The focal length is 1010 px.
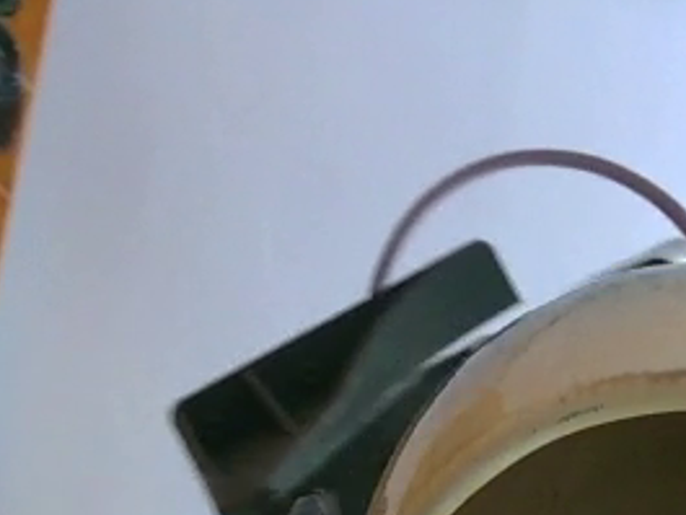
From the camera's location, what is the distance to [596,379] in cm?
10.1

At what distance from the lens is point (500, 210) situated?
88.5 centimetres

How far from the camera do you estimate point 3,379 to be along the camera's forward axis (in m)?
0.862

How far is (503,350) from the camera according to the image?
12.0 centimetres

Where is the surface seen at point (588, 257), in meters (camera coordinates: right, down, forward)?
(0.214, 0.001, 0.881)

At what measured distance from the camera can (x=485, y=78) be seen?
0.897 metres

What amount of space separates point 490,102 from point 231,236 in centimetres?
25.1

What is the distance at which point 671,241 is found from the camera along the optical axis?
0.867 meters

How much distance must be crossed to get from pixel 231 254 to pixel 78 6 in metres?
0.247

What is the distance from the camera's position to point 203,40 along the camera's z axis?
901 mm

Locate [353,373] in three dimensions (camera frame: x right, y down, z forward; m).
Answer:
(0.002, 0.028, 0.237)

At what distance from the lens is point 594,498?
152 mm

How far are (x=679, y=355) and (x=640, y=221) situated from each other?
0.821 meters

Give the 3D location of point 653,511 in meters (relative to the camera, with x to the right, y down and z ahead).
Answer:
(0.049, 0.040, 0.153)

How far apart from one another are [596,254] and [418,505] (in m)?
0.804

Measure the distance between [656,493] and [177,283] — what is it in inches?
29.51

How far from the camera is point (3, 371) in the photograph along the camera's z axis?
2.832 ft

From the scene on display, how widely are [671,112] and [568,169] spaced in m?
0.103
